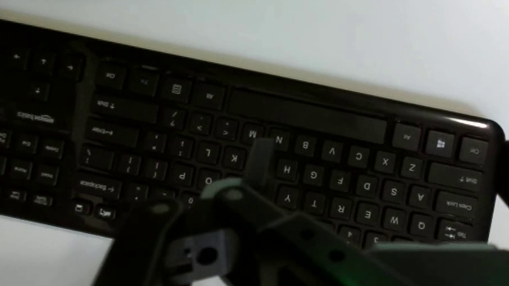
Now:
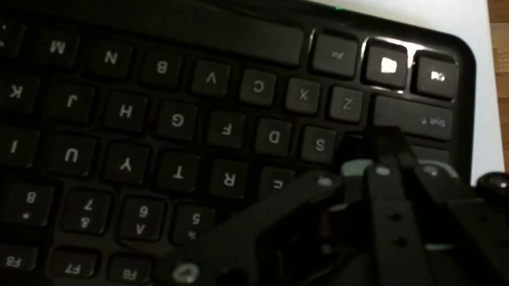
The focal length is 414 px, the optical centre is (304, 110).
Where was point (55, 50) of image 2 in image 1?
[251, 135]
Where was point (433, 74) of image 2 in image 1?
[471, 149]
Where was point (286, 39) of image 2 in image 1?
[376, 127]
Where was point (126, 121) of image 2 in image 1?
[287, 175]
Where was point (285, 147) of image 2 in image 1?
[373, 192]
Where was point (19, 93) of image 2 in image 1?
[235, 159]
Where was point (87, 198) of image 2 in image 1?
hidden
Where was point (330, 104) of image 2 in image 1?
[401, 167]
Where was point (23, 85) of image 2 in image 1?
[237, 154]
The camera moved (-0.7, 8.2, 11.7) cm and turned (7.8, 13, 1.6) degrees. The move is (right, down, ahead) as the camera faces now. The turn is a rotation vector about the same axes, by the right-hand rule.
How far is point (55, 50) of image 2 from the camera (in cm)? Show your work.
Same point in image 1: (251, 135)
Lens distortion: small
Corrected for the turn = (251, 135) rotated by (-7.8, -13, -1.6) degrees = (150, 199)
Shift in y = 199 - 50 = 149 px
Pixels from centre = 199 - 110 = 89 px
Depth = (focal length * move down - pixels from centre * move ahead) / shift = (414 * 8.2 - 89 * 11.7) / 149 = (3394.8 - 1041.3) / 149 = 2353.5 / 149 = 15.8 cm
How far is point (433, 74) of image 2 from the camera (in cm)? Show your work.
Same point in image 1: (471, 149)
Lens distortion: small
Corrected for the turn = (471, 149) rotated by (-7.8, -13, -1.6) degrees = (373, 200)
Shift in y = 200 - 74 = 126 px
Pixels from centre = 200 - 110 = 90 px
Depth = (focal length * move down - pixels from centre * move ahead) / shift = (414 * 8.2 - 90 * 11.7) / 126 = (3394.8 - 1053) / 126 = 2341.8 / 126 = 18.6 cm
